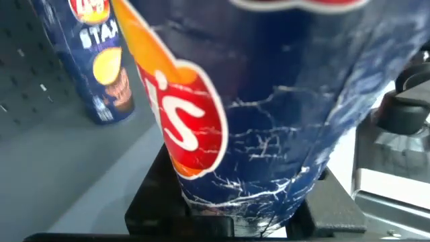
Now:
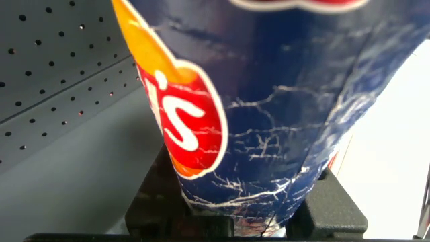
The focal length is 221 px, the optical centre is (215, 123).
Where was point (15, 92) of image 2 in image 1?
out of view
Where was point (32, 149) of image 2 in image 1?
out of view
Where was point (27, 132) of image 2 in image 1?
out of view
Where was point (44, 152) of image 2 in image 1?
out of view
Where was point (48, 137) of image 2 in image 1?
out of view
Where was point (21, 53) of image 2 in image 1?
out of view
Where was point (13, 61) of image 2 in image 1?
out of view
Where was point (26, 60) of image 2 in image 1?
out of view
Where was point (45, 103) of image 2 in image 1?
out of view
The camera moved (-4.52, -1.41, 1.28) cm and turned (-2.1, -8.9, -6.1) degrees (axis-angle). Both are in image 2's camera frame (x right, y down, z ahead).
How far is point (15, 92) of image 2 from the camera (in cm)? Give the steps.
Match in image 1: out of view, so can't triangulate
Depth by eye ≈ 22.9 cm
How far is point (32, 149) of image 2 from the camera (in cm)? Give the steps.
Match in image 1: out of view, so can't triangulate
Depth by eye ≈ 26.3 cm
